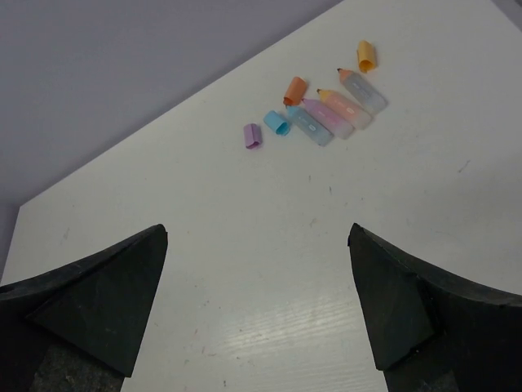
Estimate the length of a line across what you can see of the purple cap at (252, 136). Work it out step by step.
Actual span ≈ 3.9 cm
Edges: (251, 123), (254, 147)
Span in the image = √((254 - 251)² + (147 - 123)²) = 24 px
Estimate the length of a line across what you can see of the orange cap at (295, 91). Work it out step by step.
Actual span ≈ 4.3 cm
Edges: (289, 105), (301, 79)
Span in the image = √((301 - 289)² + (105 - 79)²) = 29 px
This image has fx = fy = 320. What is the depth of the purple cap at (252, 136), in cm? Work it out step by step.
Depth = focal length × actual span / span in the image = 320 × 3.9 / 24 = 52.0 cm
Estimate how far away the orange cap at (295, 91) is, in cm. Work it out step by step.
Depth = focal length × actual span / span in the image = 320 × 4.3 / 29 = 47.4 cm
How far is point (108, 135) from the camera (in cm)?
71.7
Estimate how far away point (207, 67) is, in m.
0.610
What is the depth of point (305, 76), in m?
0.510
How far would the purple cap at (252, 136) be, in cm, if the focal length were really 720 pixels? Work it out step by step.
Depth = focal length × actual span / span in the image = 720 × 3.9 / 24 = 117.0 cm
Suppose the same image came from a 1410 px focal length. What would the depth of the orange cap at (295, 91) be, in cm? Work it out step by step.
Depth = focal length × actual span / span in the image = 1410 × 4.3 / 29 = 209.1 cm
